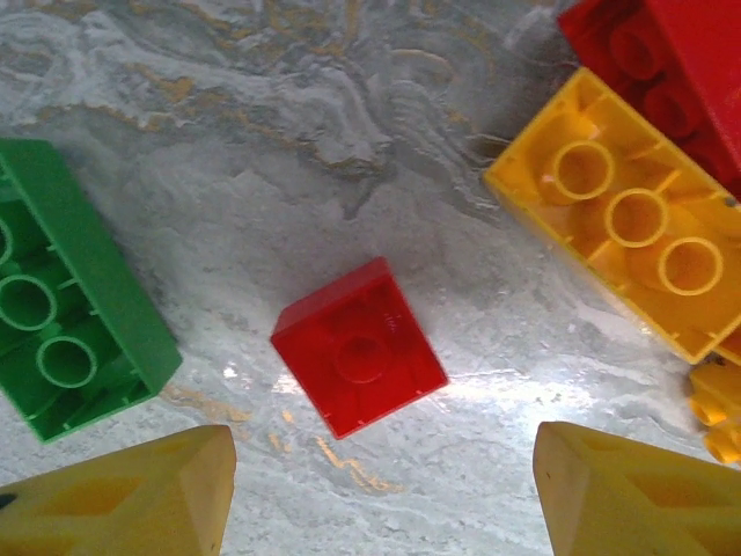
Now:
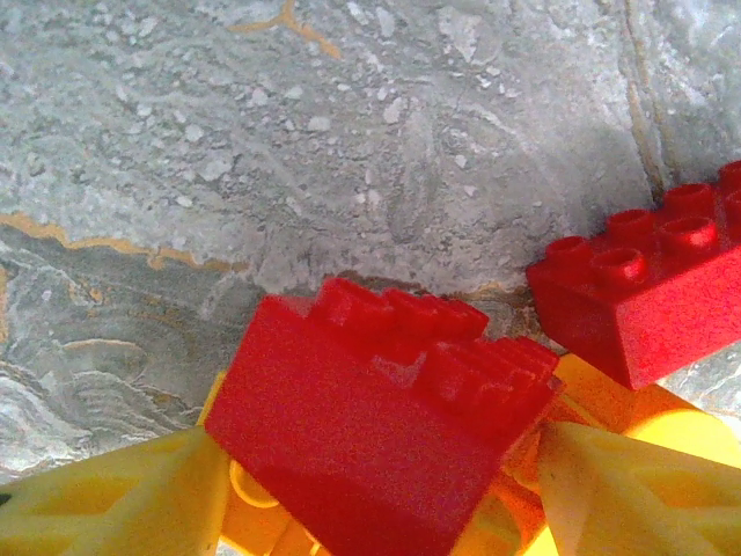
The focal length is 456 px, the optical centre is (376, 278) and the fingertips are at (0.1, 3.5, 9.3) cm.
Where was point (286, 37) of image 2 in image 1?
out of view
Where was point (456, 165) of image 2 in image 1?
out of view
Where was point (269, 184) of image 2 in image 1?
out of view
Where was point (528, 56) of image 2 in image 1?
out of view
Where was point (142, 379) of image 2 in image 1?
[444, 96]
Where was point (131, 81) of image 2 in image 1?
out of view
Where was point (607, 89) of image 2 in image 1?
out of view
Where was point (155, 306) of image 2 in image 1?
[472, 28]
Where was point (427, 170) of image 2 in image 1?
out of view
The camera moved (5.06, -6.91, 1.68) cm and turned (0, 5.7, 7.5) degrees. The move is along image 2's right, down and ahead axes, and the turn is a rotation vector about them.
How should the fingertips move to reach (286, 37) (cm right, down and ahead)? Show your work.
Match in image 1: out of view, so can't triangulate
Depth ≈ 8.7 cm
Right of the camera = (x − centre x) × depth / focal length = (286 − 376) × 8.7 / 456 = -1.7 cm
Down from the camera = (y − centre y) × depth / focal length = (37 − 278) × 8.7 / 456 = -4.6 cm
From the fingertips = (right, down, depth) − fingertips = (-1.7, -4.6, 8.7) − (0.1, 3.5, 9.3) = (-1.8, -8.1, -0.6) cm
Would the fingertips close on that exact spot? no
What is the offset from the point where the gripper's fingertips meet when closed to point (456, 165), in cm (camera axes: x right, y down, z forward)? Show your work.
Match in image 1: out of view, so can't triangulate
Depth ≈ 10.0 cm
Right of the camera = (x − centre x) × depth / focal length = (456 − 376) × 10.0 / 456 = 1.8 cm
Down from the camera = (y − centre y) × depth / focal length = (165 − 278) × 10.0 / 456 = -2.5 cm
From the fingertips = (right, down, depth) − fingertips = (1.8, -2.5, 10.0) − (0.1, 3.5, 9.3) = (1.7, -6.0, 0.7) cm
Would the fingertips close on that exact spot? no
